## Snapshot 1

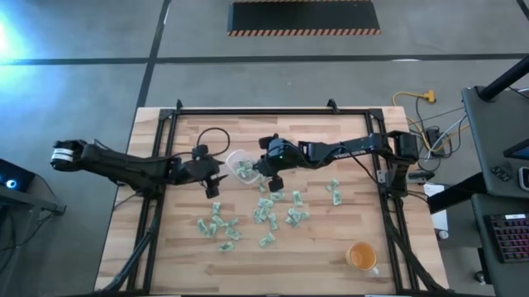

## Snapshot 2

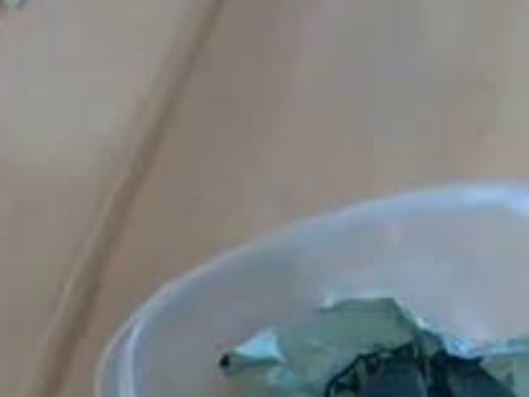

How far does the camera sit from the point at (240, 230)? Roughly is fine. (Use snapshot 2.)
Roughly 25 cm from the viewpoint.

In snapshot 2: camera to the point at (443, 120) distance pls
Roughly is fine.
Roughly 30 cm.

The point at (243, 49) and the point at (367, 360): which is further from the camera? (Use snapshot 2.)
The more distant is the point at (243, 49).

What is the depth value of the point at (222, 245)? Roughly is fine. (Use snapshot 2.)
I'd estimate 24 cm.

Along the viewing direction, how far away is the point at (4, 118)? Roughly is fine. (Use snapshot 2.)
I'd say 24 cm.

